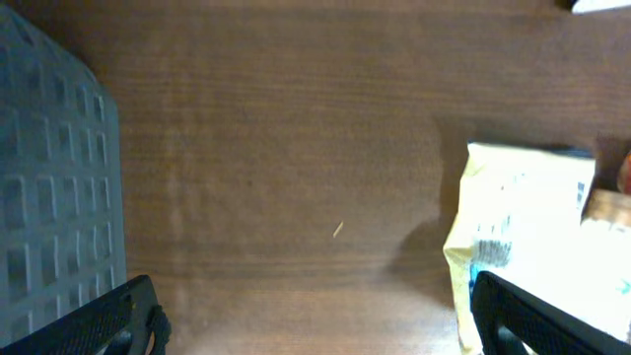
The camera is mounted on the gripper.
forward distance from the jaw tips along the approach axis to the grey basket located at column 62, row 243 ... 10.4 cm.
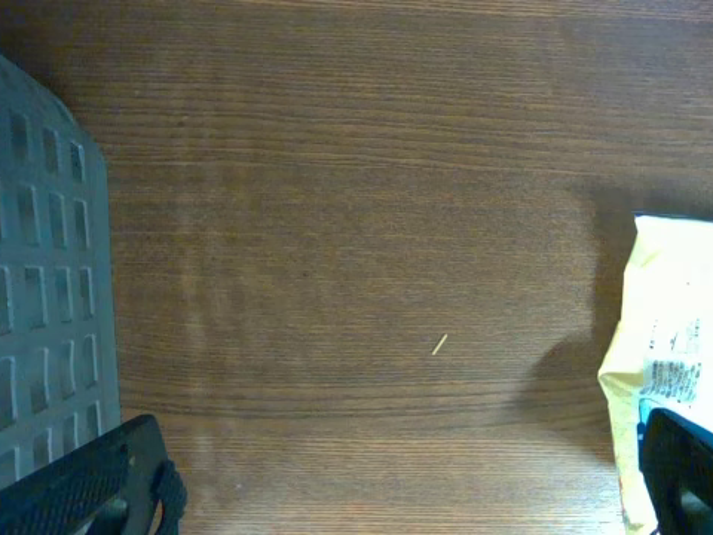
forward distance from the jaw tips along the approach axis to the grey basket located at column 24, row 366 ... 10.4 cm.
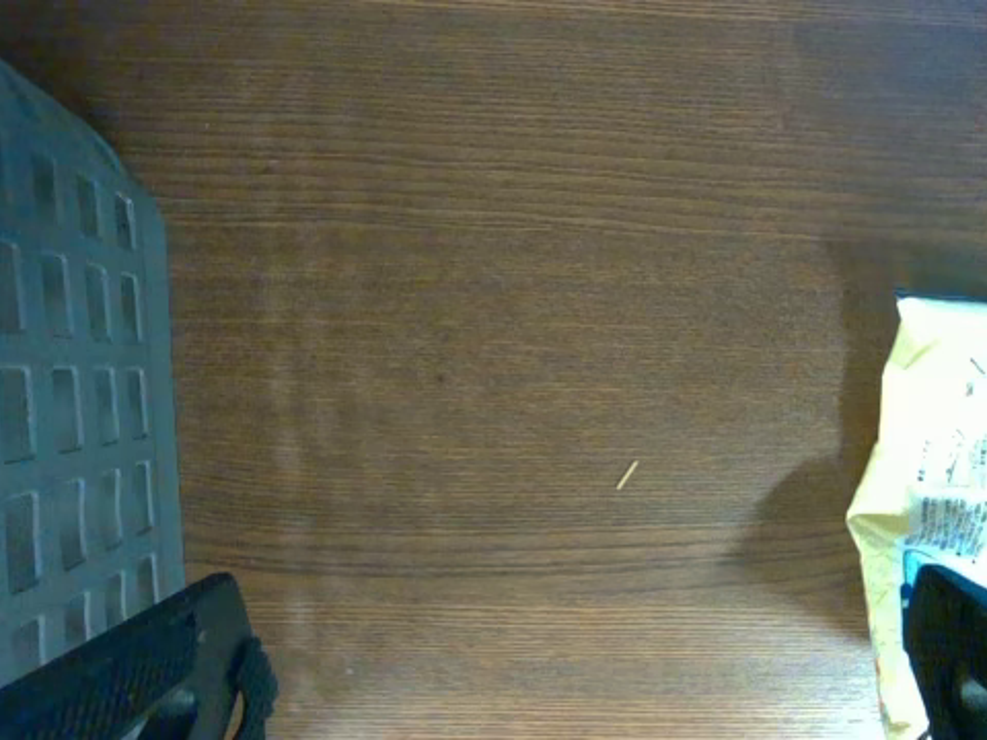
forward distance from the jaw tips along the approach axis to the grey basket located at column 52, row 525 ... 9.0 cm.
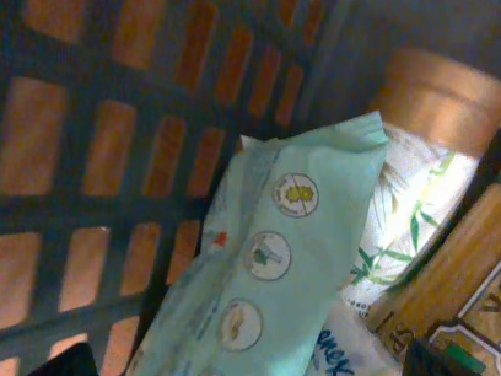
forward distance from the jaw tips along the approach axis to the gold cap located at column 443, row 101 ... 6.9 cm.
